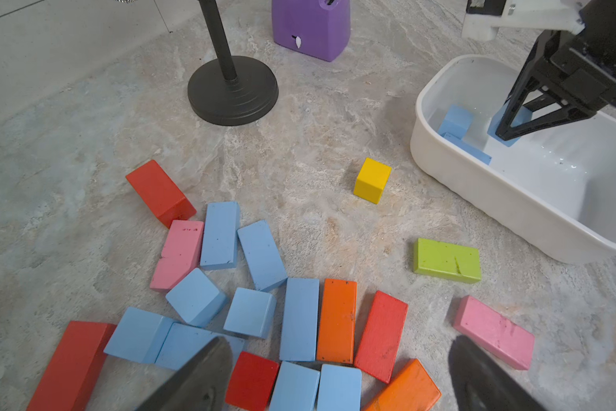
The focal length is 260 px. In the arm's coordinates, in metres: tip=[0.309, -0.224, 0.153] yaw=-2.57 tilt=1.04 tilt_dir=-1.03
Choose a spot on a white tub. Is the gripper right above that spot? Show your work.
White tub: pixel (547, 208)
Going straight down, the gripper lands at: (332, 360)
Offset right in the picture ≈ 0.177 m
Offset up in the picture ≈ 0.101 m
Picture right, in the arm's axes = (cos(yaw), sin(yaw)) = (cos(-2.57), sin(-2.57)) = (-0.841, -0.541)
Picture up, in the arm's axes = (-sin(yaw), cos(yaw)) = (0.541, -0.841)
Move = offset right · picture right + offset up · picture up = 0.177 · (-0.841, -0.541) + 0.101 · (0.541, -0.841) = (-0.094, -0.181) m
New position = tip + move = (0.309, -0.224) + (-0.094, -0.181) = (0.215, -0.405) m
Length of the move = √((-0.094)² + (-0.181)²) = 0.204 m
Lined up (within 0.02 m)? 0.204 ≥ 0.02, so no
